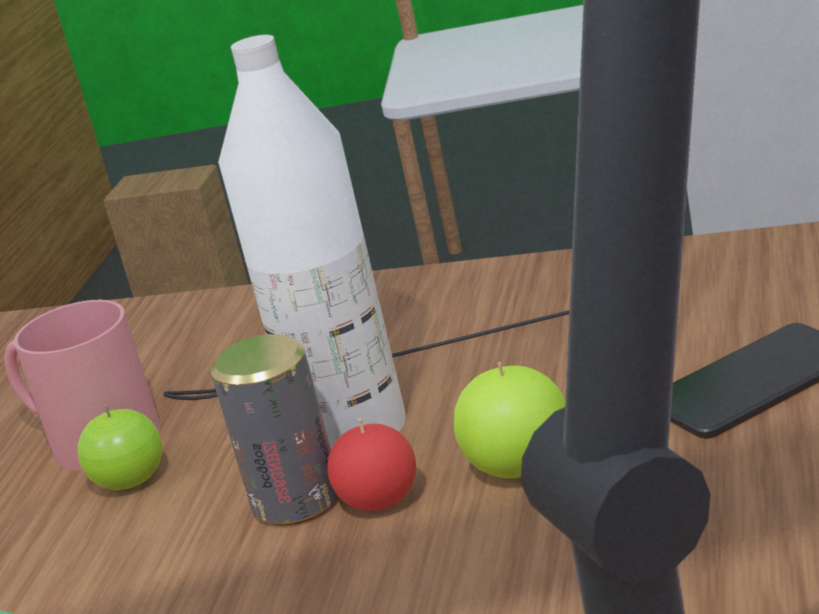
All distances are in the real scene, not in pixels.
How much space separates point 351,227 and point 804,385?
13.53 inches

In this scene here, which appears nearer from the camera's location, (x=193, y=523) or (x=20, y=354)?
(x=193, y=523)

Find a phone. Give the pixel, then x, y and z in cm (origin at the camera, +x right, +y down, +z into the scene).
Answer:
(746, 381), at (24.4, 5.4, 111.4)

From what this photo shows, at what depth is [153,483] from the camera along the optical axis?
3.851 feet

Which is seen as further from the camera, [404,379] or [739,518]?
[404,379]

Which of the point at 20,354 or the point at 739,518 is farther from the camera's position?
the point at 20,354

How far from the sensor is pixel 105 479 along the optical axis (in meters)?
1.15

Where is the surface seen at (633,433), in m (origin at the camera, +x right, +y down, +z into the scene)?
(0.102, 0.058, 0.704)

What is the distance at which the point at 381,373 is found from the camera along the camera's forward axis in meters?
1.14

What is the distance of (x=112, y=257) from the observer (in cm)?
354.5

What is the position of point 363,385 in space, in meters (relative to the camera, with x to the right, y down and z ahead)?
(-0.034, 0.058, 1.132)

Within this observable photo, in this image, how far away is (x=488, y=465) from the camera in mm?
1051

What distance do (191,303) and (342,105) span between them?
2.81 m

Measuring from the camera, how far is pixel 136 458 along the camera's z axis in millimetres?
1144

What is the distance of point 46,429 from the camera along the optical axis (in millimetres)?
1216

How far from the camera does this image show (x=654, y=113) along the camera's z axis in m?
0.65

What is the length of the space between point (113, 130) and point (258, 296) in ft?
10.85

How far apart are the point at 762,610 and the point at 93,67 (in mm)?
3598

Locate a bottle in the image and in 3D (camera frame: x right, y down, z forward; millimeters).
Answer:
[306,241], at (-72, -46, 1076)
